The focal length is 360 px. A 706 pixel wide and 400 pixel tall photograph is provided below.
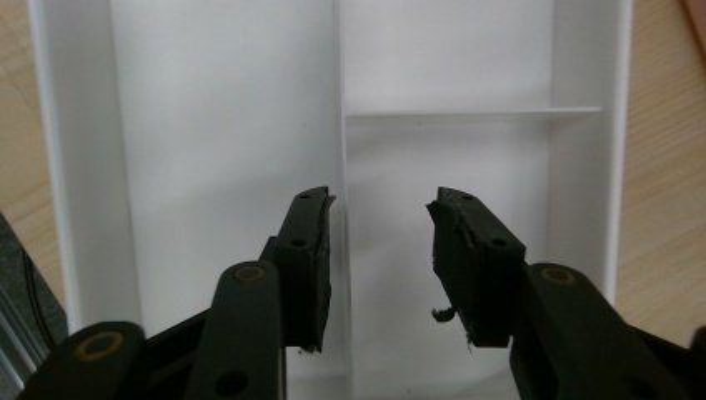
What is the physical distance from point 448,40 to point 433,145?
0.118ft

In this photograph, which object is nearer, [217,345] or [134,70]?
[217,345]

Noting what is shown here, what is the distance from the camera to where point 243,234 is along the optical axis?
0.419ft

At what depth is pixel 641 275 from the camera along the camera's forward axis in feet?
0.452

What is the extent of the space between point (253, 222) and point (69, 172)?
5.4 centimetres

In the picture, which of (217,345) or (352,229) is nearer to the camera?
(217,345)

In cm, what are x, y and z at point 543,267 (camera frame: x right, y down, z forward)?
(3.8, 1.3, 7.1)

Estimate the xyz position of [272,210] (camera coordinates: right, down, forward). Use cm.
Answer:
(-2.8, 0.4, 12.7)

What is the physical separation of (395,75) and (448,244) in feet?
0.209

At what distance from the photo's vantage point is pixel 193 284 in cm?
12.9

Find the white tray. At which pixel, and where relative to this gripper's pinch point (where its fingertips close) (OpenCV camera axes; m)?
(225,125), offset (-0.053, -0.033, 0.009)

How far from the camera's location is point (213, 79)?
12.1 cm

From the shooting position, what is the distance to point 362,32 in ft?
0.398

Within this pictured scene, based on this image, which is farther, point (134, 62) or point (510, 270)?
point (134, 62)

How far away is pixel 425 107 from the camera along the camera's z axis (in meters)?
0.125

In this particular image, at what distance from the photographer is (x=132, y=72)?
119 millimetres

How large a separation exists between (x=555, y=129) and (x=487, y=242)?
74 mm

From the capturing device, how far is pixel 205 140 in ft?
0.404
